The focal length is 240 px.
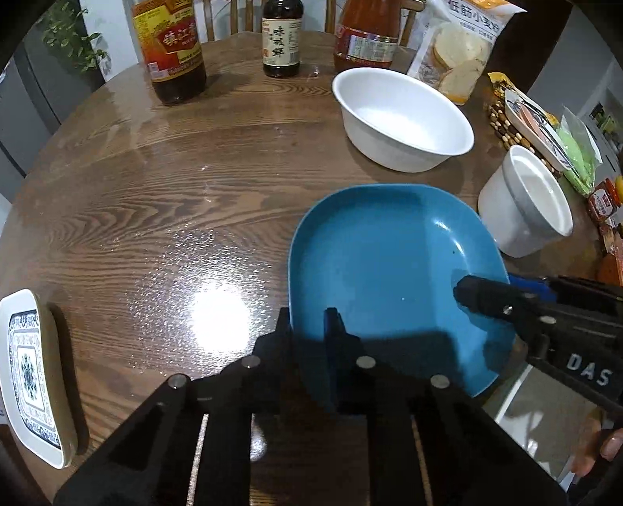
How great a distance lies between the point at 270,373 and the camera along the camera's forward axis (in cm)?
7.4

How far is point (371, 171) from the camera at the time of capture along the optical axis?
0.18 m

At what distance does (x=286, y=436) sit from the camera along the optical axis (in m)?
0.10

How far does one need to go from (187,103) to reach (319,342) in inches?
10.53

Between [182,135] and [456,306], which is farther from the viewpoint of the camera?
[182,135]

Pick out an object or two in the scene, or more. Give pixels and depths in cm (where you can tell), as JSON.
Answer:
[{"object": "deeper white bowl", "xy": [527, 202]}, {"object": "blue-patterned white rectangular plate", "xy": [31, 375]}, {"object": "round wooden table", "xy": [153, 194], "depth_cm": 15.4}, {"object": "blue plate", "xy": [389, 273], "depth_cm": 13.4}, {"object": "wide white bowl", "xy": [401, 119], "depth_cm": 19.4}]

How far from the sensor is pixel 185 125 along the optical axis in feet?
0.61

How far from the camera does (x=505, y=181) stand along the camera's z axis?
0.13 metres

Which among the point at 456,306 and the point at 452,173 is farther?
the point at 452,173

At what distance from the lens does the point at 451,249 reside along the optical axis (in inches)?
5.53

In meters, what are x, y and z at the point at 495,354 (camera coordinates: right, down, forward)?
(0.102, 0.056, 0.096)

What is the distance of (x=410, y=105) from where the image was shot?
18.4 centimetres

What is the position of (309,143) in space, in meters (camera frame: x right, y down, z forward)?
(-0.002, -0.089, 0.183)

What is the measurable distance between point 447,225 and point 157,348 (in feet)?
0.66

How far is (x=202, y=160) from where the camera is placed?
6.65 inches

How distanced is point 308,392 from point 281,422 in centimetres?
2.4

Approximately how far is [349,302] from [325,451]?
0.09m

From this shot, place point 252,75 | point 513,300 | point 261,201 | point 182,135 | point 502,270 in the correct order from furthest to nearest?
1. point 252,75
2. point 182,135
3. point 261,201
4. point 502,270
5. point 513,300
